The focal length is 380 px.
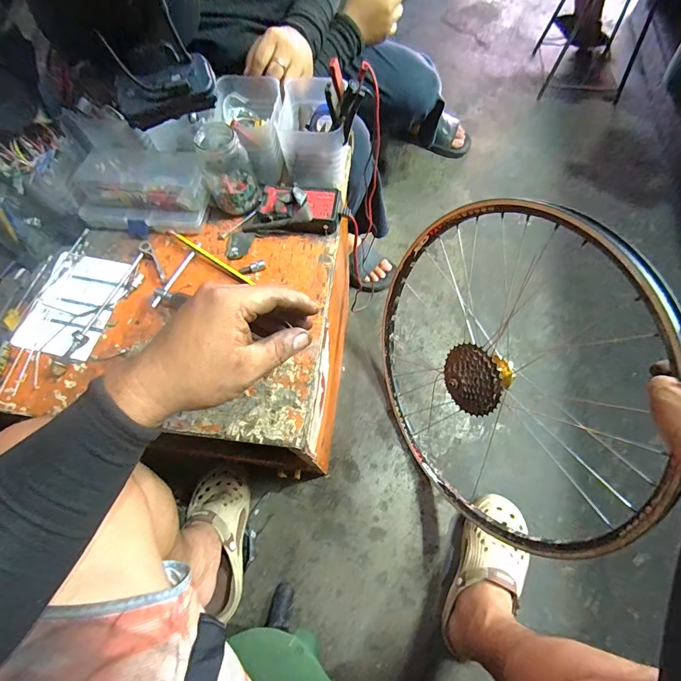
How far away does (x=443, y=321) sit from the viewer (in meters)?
0.99

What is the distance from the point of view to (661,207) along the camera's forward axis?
109.9cm

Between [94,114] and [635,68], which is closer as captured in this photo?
[94,114]

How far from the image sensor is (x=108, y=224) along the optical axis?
550mm

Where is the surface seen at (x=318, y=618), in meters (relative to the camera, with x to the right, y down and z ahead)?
(-0.044, 0.549, 0.752)

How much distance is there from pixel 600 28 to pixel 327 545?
1856 millimetres

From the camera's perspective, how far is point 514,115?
1267mm

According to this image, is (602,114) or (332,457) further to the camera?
(602,114)

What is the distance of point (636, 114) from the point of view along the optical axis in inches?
50.97

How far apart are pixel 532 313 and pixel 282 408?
2.639ft

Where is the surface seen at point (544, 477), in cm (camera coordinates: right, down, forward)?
(45.0, 30.2, 83.9)

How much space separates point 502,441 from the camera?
857 mm

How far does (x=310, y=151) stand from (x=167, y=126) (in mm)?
191

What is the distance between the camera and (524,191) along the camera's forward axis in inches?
45.75

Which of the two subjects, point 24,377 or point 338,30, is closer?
point 24,377

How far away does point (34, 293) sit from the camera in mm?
495

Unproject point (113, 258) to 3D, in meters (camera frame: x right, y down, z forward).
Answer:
(-0.310, -0.112, 0.520)

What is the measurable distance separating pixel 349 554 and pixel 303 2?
0.99 metres

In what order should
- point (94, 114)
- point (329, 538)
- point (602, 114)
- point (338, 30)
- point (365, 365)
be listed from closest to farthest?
1. point (94, 114)
2. point (338, 30)
3. point (329, 538)
4. point (365, 365)
5. point (602, 114)

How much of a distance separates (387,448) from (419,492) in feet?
0.37

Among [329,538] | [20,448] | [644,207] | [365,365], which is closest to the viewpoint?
[20,448]

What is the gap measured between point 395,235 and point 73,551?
1.01 meters

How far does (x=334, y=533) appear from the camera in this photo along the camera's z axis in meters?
0.81
